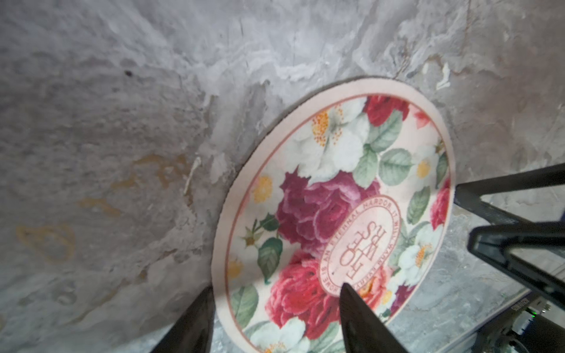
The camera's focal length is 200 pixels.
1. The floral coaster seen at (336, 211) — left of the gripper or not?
no
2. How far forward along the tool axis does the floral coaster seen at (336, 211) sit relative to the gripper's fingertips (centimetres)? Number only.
2.6
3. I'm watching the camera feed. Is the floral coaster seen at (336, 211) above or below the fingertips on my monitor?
above
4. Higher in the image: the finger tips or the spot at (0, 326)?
the finger tips
